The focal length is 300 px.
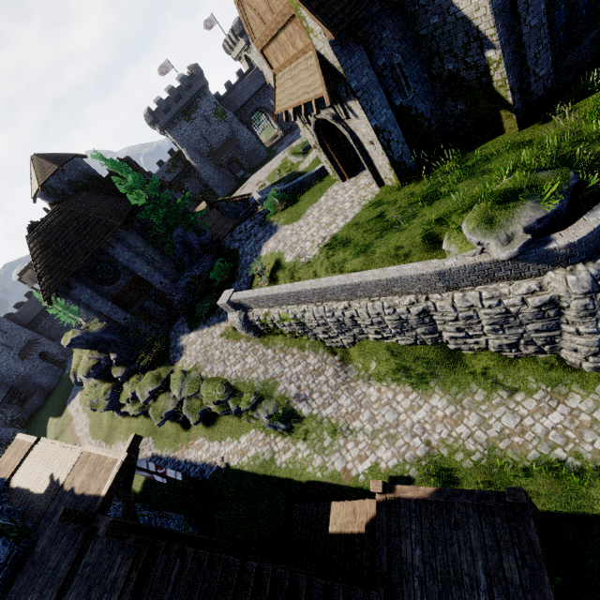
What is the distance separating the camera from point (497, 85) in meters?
9.81

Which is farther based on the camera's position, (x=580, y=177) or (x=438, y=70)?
(x=438, y=70)

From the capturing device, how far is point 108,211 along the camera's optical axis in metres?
21.9

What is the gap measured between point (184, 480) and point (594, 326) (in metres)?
17.5

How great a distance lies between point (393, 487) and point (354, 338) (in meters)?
6.74

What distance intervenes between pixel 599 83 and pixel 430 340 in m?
9.74

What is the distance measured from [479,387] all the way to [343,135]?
13.3 meters

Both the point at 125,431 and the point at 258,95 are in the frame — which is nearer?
the point at 125,431

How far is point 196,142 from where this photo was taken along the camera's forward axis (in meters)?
51.7

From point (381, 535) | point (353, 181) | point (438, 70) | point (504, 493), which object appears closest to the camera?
point (504, 493)

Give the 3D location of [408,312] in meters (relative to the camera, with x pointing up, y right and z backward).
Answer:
(-0.45, 3.83, -10.61)

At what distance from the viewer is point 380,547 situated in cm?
692

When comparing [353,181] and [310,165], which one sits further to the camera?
[310,165]

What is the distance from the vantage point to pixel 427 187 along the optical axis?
11.8 m

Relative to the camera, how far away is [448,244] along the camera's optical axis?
30.5 feet

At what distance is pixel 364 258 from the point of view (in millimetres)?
11828

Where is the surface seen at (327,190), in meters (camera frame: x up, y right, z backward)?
(6.39, 1.62, -17.56)

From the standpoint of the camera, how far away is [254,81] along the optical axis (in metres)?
53.7

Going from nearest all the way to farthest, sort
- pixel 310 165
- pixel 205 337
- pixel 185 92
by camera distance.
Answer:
pixel 205 337 < pixel 310 165 < pixel 185 92

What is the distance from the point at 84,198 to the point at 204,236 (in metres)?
10.9

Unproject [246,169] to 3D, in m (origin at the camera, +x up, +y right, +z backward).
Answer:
(24.73, -10.19, -56.72)

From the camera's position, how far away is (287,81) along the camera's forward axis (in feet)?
42.7

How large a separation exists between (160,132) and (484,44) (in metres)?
59.6
